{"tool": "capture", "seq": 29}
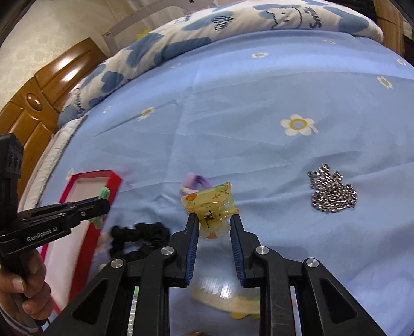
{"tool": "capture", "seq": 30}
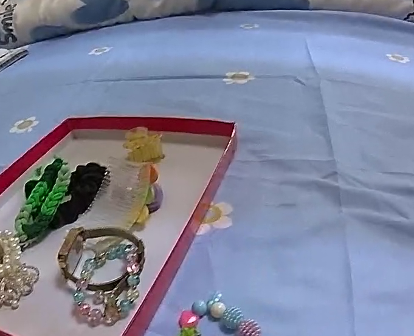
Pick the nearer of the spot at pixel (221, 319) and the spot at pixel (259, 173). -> the spot at pixel (221, 319)
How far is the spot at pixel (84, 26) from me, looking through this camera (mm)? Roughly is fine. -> 916 mm
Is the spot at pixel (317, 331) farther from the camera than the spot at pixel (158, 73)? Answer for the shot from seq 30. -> no
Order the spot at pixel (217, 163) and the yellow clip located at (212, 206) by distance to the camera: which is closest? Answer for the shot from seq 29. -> the yellow clip located at (212, 206)
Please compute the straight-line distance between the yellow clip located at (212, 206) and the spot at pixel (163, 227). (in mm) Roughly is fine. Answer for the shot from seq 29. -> 86 mm
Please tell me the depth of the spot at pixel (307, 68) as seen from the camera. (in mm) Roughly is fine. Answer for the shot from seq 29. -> 270 mm
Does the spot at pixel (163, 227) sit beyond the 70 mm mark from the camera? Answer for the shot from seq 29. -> yes
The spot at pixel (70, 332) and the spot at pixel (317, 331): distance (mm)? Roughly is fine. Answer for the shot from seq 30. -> 157 mm
